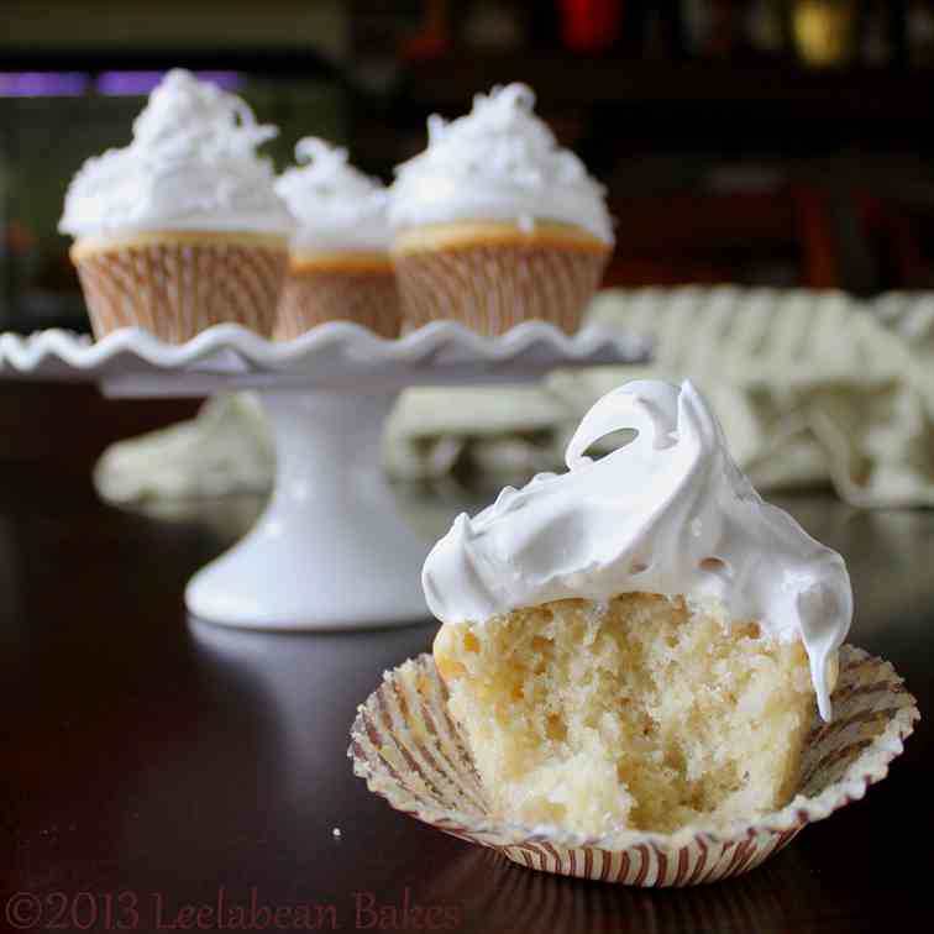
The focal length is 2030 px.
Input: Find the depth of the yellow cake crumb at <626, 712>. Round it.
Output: 34 centimetres
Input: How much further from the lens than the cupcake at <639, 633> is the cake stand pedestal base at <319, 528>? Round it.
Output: 21 centimetres
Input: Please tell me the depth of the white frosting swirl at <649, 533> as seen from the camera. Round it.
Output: 32 centimetres
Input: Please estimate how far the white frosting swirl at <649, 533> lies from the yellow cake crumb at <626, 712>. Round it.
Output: 4 centimetres
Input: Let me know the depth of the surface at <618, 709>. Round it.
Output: 34 centimetres
